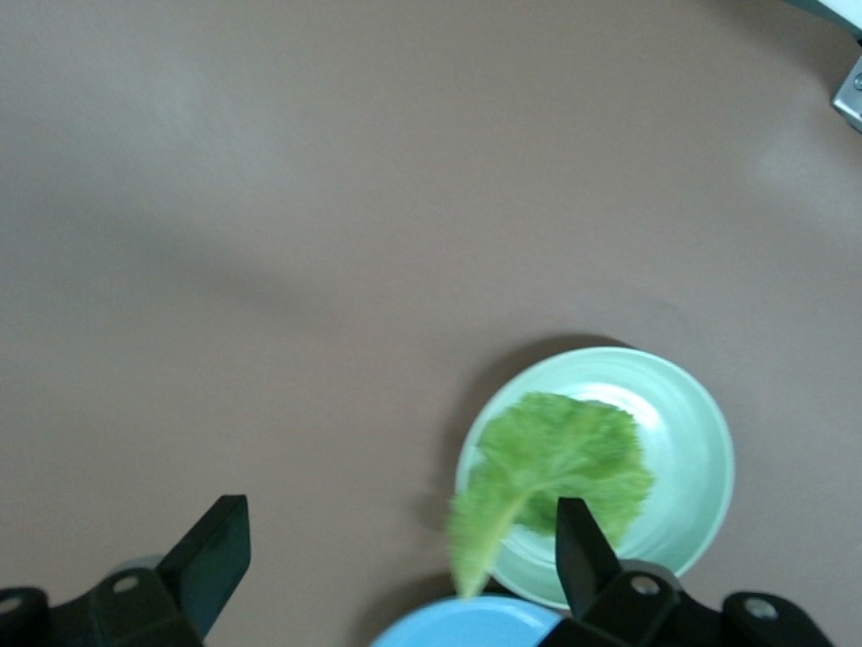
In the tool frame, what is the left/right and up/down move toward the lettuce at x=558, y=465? 9.8 cm to the right, then 5.3 cm down
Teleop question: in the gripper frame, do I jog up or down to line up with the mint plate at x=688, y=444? down
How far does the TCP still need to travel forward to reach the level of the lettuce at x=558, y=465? 20.4 cm
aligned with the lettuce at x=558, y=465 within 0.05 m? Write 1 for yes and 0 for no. 0
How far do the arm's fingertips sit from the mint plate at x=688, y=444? 29.0 cm
